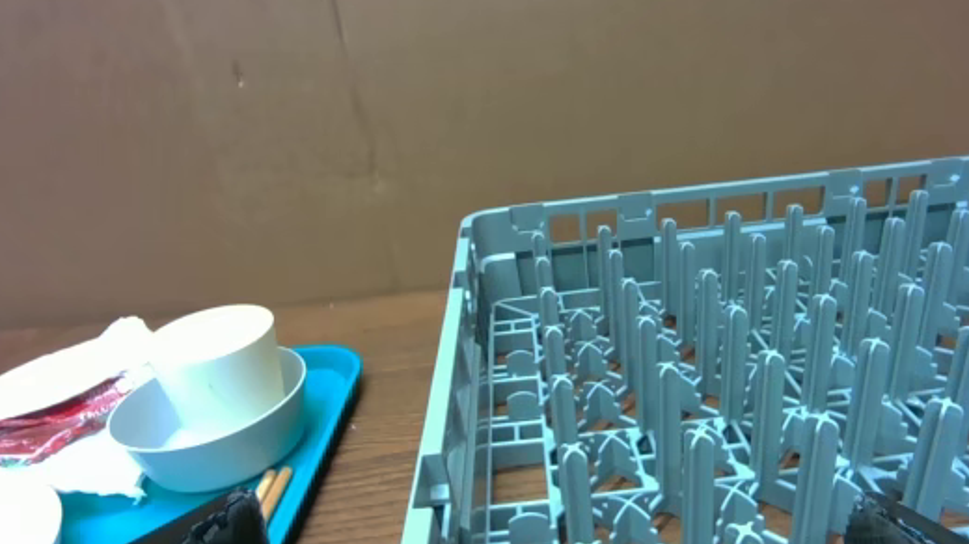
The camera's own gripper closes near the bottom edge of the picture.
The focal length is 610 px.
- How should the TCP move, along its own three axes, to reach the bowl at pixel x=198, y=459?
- Move the gripper 21.0 centimeters left, 16.0 centimeters down and 21.0 centimeters forward.
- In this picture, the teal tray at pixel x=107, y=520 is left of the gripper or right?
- Left.
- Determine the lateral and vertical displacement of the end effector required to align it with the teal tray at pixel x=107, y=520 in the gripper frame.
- Shift 27.1 centimeters left and 20.1 centimeters down.
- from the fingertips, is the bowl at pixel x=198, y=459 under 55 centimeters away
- yes
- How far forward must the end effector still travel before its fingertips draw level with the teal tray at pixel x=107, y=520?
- Looks like 20.1 centimeters.
